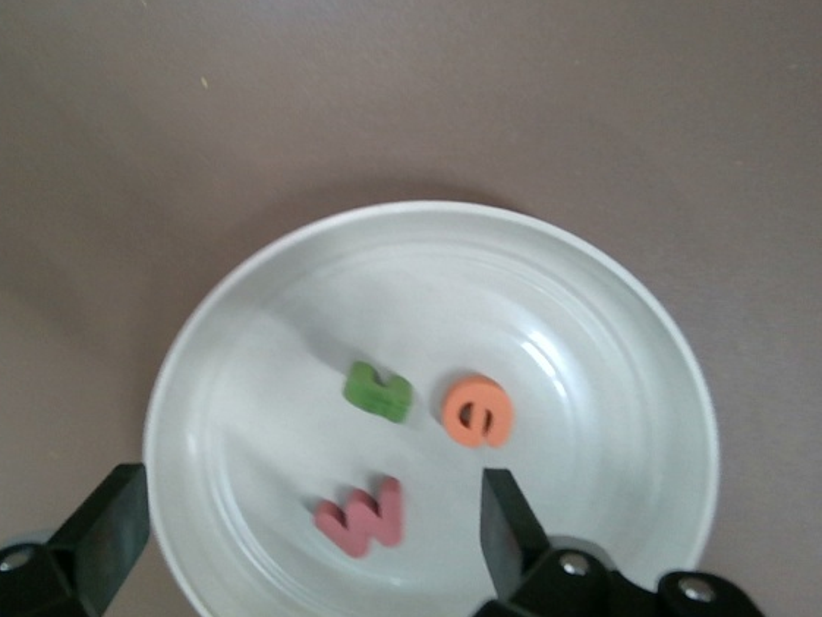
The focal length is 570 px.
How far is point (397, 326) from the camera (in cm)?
20.7
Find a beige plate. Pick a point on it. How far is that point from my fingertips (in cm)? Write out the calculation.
Where the fingertips would meet: at (319, 481), depth ≈ 16.4 cm
Beige plate: at (224, 333), depth ≈ 19.9 cm
Ahead = object depth − fingertip depth = 19.9 − 16.4 = 3.5 cm
Right of the fingertips ≈ -3.5 cm
Down from the fingertips ≈ -3.9 cm
Straight-line distance = √(ahead² + right² + down²) = √(3.5² + (-3.5)² + (-3.9)²) = 6.3 cm
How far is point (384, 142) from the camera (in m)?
0.201
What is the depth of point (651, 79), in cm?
19.3
